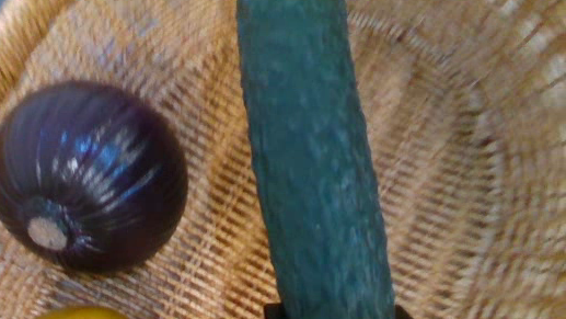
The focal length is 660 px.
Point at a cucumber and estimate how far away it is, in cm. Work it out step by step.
Pixel: (311, 155)
Opposite edges: (263, 214), (376, 194)
Apparent size = √((376 - 263)² + (214 - 194)²) = 115 px
Actual size ≈ 2.8 cm
Depth = focal length × actual size / apparent size = 660 × 2.8 / 115 = 16.1 cm
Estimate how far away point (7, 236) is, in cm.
30.8
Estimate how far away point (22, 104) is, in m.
0.265
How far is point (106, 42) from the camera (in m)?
0.316
